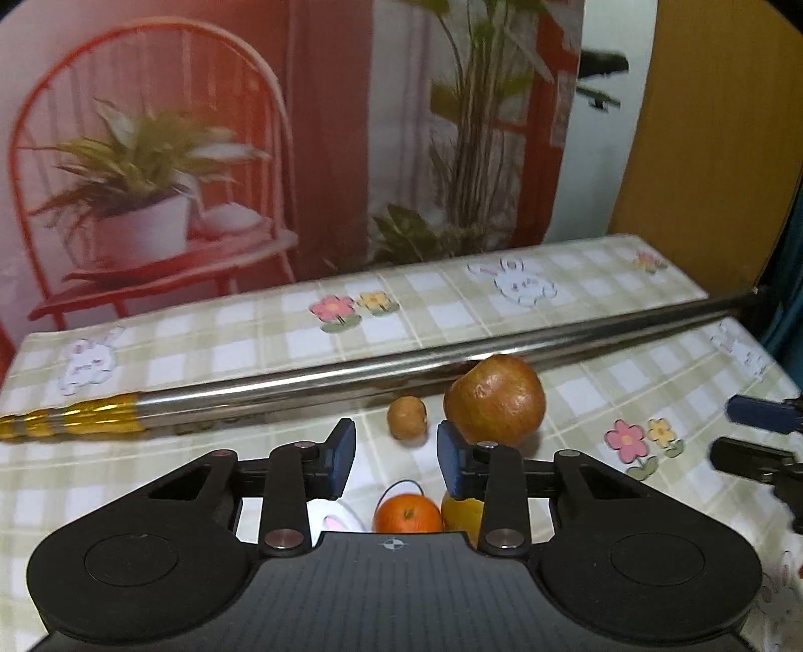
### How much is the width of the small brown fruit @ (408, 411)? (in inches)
About 0.9 in

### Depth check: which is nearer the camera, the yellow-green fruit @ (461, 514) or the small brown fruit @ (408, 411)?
The yellow-green fruit

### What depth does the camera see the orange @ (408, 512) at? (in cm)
About 17.2 cm

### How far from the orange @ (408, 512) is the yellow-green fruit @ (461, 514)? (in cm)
About 2.6 cm

